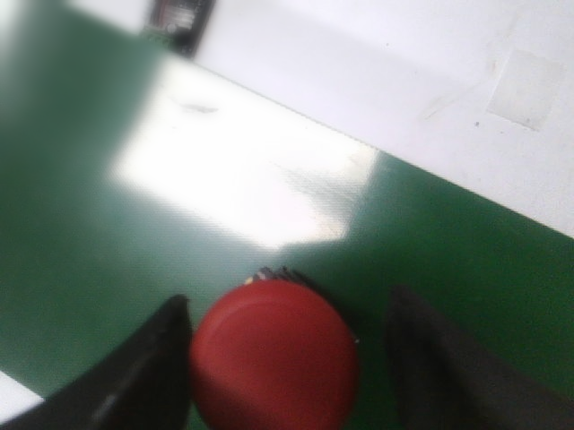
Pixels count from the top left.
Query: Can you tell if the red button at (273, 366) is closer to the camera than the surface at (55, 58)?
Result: Yep
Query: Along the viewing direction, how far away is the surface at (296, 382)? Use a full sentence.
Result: Seen from the camera, the surface at (296, 382) lies at a depth of 9.4 centimetres.
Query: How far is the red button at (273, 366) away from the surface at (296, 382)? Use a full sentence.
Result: The actual distance between the red button at (273, 366) and the surface at (296, 382) is close to 0.6 centimetres.
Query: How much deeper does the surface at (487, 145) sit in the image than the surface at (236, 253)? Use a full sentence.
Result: From the camera, the surface at (487, 145) is more distant than the surface at (236, 253) by 6.6 centimetres.
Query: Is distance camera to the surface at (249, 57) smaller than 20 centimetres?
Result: Nope
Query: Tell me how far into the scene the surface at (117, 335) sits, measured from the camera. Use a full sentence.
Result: The surface at (117, 335) is at a depth of 17.5 centimetres.
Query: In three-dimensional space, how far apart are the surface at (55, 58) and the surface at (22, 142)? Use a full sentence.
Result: The distance separating the surface at (55, 58) and the surface at (22, 142) is roughly 3.9 centimetres.
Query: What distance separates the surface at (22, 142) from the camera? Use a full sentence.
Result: The scene depth at the surface at (22, 142) is 19.1 centimetres.
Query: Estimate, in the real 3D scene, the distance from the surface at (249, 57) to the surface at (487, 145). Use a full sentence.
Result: The real-world distance between the surface at (249, 57) and the surface at (487, 145) is approximately 14.3 centimetres.
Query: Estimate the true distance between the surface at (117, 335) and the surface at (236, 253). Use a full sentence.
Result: The direct distance between the surface at (117, 335) and the surface at (236, 253) works out to 5.6 centimetres.
